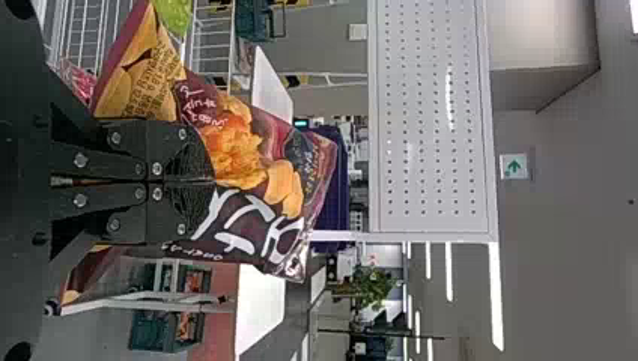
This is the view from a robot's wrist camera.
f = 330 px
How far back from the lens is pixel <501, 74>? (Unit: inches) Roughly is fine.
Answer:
I'd estimate 87 in.
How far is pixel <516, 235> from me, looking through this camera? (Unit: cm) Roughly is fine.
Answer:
About 309 cm from the camera.
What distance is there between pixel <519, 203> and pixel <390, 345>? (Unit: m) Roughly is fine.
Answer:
I'd say 4.68 m.
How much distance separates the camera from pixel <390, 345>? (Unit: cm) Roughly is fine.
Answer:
The camera is 649 cm from pixel <390, 345>.
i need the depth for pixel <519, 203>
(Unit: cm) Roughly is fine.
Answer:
302 cm or so.
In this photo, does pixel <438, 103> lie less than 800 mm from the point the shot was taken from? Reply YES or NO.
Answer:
YES
